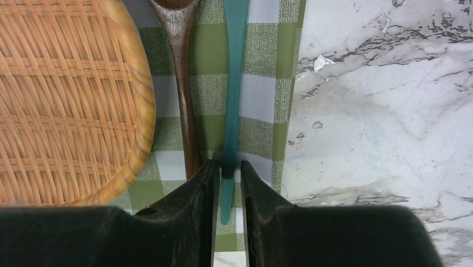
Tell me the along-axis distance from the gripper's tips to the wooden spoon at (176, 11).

1.0 inches

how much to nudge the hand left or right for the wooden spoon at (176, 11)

0.8 inches left

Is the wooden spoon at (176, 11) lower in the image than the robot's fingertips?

no

